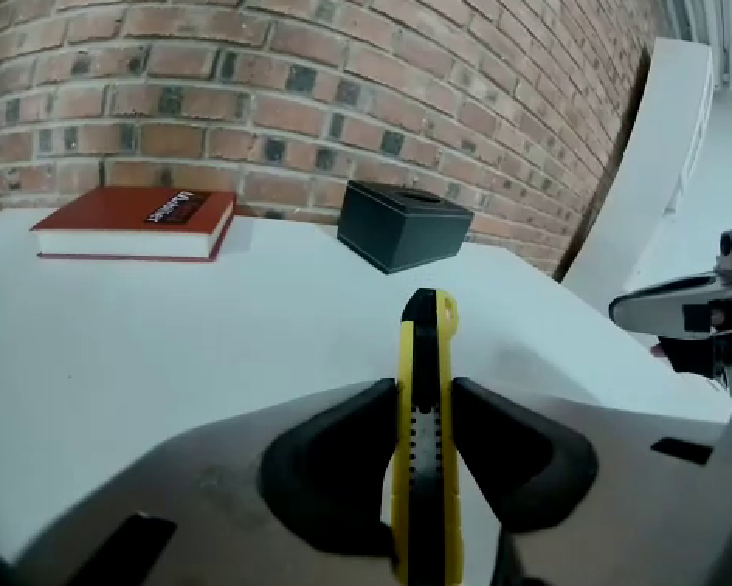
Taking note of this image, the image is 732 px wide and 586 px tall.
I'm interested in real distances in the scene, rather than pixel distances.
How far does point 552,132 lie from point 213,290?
0.811m

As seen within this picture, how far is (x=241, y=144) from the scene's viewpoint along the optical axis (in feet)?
1.011

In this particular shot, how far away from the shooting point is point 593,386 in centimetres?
18.8

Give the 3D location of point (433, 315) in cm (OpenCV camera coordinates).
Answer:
(3.7, 1.3, 12.6)

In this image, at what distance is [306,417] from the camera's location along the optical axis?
63 millimetres

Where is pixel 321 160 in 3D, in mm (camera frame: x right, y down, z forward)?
(-81, -217, 358)

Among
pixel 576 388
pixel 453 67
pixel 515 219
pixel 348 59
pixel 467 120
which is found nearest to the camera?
pixel 576 388

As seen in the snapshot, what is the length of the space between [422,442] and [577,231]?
45.37 inches

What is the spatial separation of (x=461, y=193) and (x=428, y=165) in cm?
11.5

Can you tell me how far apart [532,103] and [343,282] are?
61.3cm

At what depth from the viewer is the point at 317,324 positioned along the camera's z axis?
0.694ft

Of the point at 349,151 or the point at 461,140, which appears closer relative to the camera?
the point at 349,151

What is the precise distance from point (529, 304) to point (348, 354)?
31.1 cm

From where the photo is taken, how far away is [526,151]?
1.455 ft

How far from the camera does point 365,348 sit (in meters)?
0.200

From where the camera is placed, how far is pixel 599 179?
590 millimetres

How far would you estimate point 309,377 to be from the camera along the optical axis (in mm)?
168

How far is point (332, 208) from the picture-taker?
16.35 inches

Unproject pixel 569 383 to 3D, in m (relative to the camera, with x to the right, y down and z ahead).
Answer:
(0.216, 0.108, 0.191)

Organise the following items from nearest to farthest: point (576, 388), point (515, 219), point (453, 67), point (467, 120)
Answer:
point (576, 388), point (453, 67), point (467, 120), point (515, 219)

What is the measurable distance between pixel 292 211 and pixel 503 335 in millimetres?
381

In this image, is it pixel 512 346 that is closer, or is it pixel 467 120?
pixel 512 346

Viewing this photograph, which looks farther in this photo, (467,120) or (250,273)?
(467,120)
